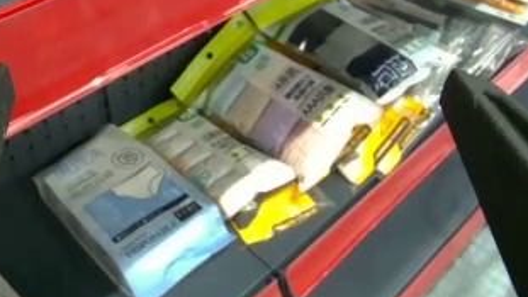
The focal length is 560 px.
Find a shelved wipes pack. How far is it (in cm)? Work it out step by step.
Location: (143, 219)
Opposite edges: (87, 248), (177, 171)
Apparent span = √((177 − 87)² + (248 − 171)²) = 118 px
Physical span ≈ 12.8 cm
Depth = focal length × physical span ÷ apparent span = 560 × 12.8 ÷ 118 = 60.7 cm
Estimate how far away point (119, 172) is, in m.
0.62
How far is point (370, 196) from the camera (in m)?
0.66
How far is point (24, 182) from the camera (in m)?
0.65
